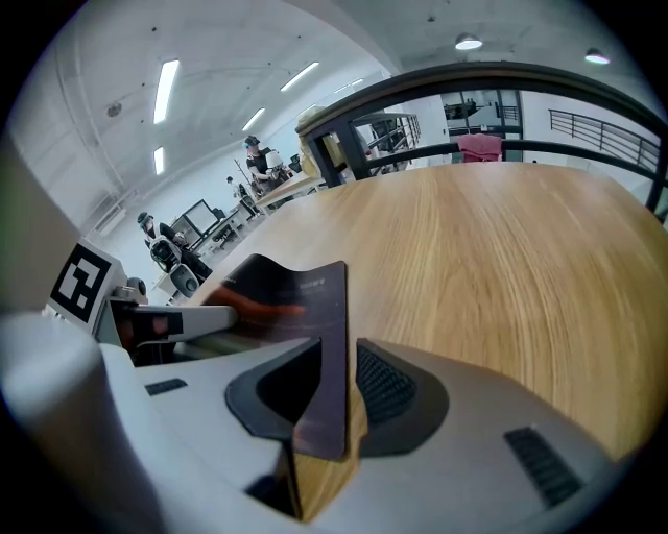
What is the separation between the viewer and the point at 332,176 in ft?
2.043

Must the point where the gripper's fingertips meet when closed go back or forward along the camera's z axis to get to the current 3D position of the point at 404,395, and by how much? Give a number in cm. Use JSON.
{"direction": "back", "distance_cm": 5.2}

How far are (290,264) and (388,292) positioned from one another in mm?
174

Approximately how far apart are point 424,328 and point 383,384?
0.062m

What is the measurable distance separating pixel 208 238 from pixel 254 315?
2.635m

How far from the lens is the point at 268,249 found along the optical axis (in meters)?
0.349

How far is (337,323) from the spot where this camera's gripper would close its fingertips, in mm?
38

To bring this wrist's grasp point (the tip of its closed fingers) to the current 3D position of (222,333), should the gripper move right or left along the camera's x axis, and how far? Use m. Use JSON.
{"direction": "left", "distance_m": 0.109}

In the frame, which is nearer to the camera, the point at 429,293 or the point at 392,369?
the point at 392,369

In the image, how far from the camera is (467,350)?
3.36 inches

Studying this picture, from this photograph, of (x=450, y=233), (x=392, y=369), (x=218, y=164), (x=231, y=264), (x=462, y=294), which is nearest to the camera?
(x=392, y=369)

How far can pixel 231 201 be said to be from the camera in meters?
4.627

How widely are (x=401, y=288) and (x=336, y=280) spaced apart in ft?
0.246

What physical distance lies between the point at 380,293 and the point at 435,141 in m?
7.029

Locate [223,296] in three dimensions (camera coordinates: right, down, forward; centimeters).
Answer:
(-12.6, 3.5, 14.7)

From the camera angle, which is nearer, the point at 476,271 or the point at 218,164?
the point at 476,271

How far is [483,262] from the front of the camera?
123 mm

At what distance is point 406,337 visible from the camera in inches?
4.44

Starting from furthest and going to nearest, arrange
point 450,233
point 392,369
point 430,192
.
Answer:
point 430,192, point 450,233, point 392,369

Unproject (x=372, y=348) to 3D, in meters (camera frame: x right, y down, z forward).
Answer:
(0.019, 0.051, 0.087)

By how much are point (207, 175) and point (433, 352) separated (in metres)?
6.548

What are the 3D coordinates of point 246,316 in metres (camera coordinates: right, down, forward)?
(-0.104, 0.058, 0.156)

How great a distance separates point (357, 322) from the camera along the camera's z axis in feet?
0.456

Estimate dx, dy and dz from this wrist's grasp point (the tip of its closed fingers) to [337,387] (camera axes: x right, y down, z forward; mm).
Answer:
(5, 41, -4)

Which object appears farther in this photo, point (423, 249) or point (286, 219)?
point (286, 219)

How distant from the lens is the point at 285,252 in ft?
0.977

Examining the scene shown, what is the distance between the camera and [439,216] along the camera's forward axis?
0.640 ft
